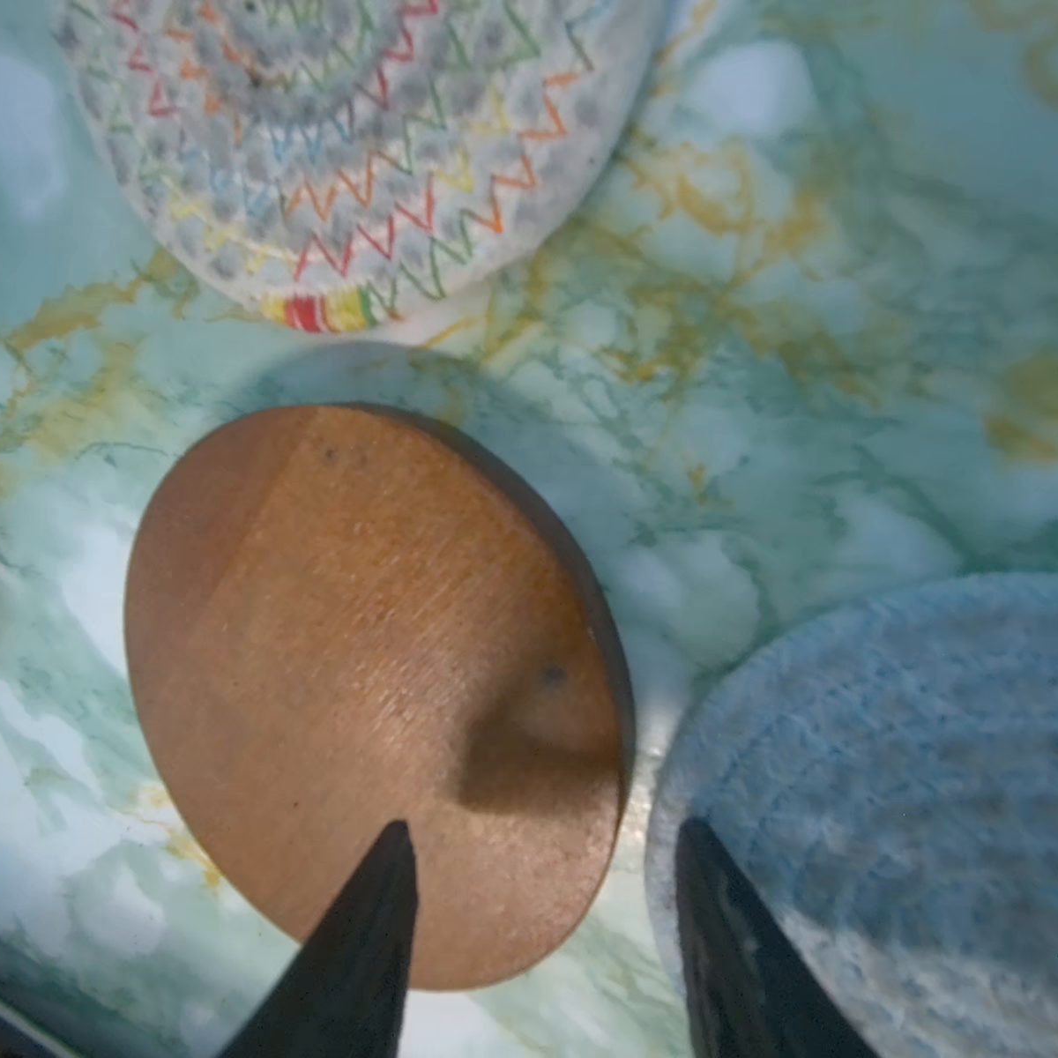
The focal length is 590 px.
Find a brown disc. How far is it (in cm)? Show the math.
Position in the image: (365, 642)
Edges: (288, 407), (481, 986)
Apparent span = sqrt((481 - 288)^2 + (986 - 407)^2) = 610 px
Physical span ≈ 10.5 cm
Distance from the camera = focal length * physical span / apparent span = 590 * 10.5 / 610 = 10.2 cm
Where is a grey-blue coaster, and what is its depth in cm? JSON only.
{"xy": [1024, 778], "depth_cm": 7.9}
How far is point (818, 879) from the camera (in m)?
0.089
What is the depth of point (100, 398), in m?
0.128
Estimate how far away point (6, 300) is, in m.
0.132
